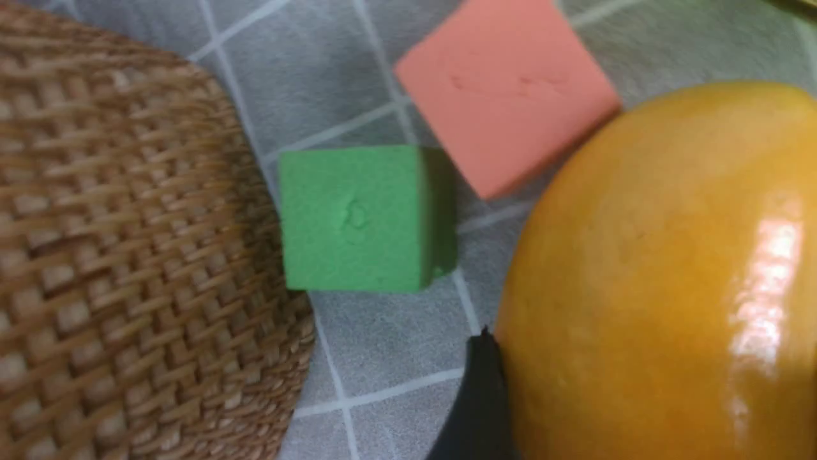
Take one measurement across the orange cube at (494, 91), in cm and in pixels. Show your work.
Actual size ~ 3.3 cm
Opposite edges: (434, 134), (576, 34)
Size in pixels = sqrt((576 - 434)**2 + (134 - 34)**2) = 174 px
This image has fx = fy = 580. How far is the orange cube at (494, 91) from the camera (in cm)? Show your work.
Distance = focal length * actual size / size in pixels = 580 * 3.3 / 174 = 11.0 cm
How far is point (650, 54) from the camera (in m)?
0.140
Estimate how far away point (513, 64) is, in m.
0.114
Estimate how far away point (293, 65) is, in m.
0.169
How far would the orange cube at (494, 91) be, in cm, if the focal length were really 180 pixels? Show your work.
Distance = focal length * actual size / size in pixels = 180 * 3.3 / 174 = 3.4 cm
